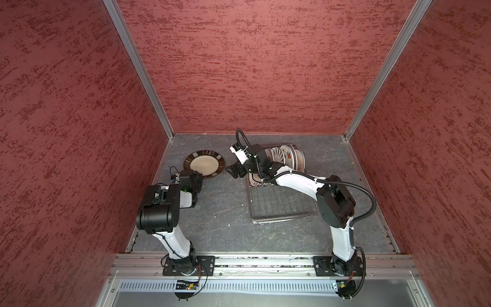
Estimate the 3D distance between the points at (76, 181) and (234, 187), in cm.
62.3
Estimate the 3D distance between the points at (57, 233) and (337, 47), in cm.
124.3
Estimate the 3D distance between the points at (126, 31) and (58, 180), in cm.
65.8
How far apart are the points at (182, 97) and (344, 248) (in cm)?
104.7
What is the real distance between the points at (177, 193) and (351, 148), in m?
1.151
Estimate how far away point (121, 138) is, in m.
0.803
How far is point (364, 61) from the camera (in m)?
0.912
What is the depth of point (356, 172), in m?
1.085
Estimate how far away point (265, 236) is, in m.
0.830
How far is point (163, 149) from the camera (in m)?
1.201
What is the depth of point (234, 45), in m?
0.841
